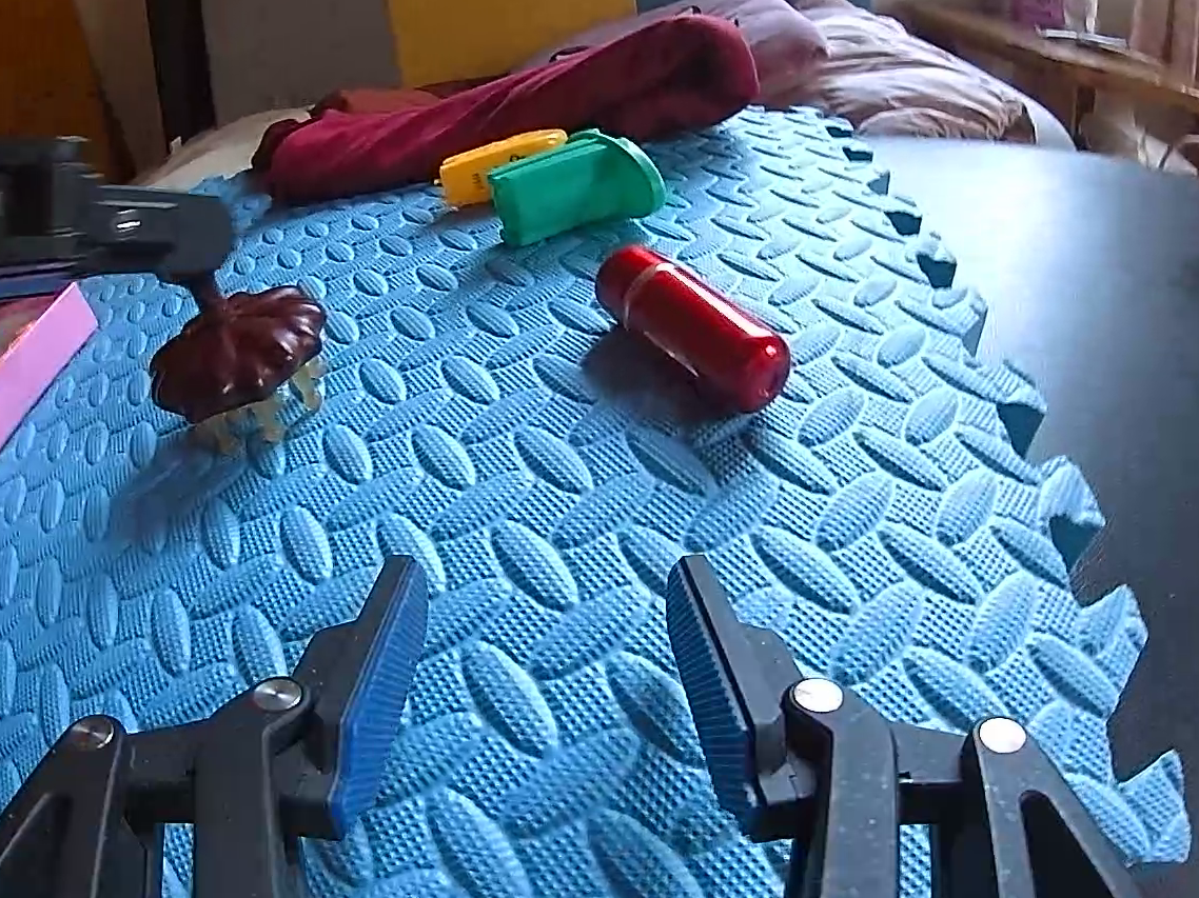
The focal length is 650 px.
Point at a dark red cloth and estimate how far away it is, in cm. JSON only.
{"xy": [679, 74], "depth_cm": 32.8}
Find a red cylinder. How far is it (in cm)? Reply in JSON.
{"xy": [655, 297], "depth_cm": 18.7}
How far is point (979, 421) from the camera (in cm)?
15.8
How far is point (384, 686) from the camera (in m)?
0.09
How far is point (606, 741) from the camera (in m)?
0.11
